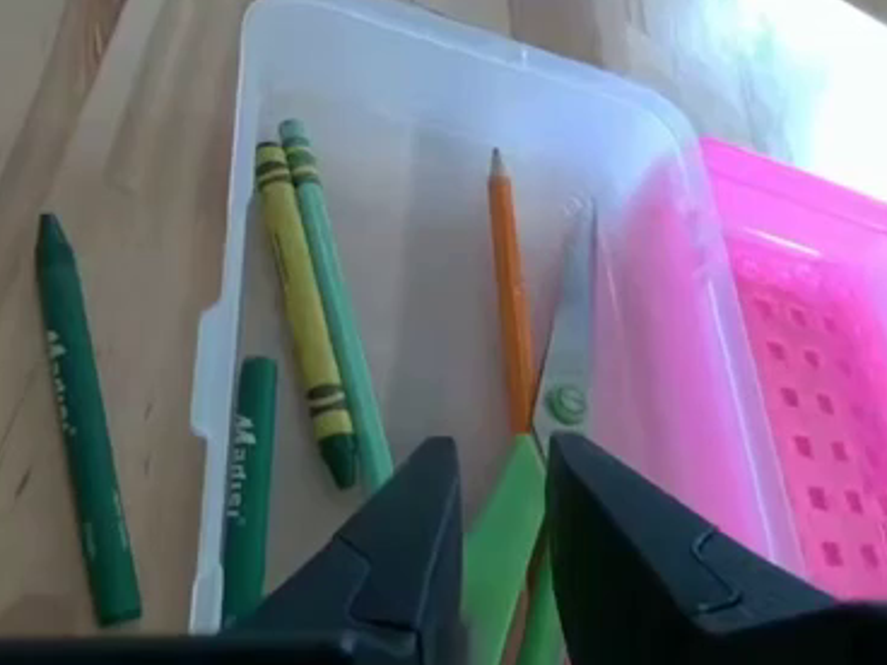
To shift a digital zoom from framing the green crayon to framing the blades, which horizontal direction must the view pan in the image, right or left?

right

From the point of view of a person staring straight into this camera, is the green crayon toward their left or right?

right

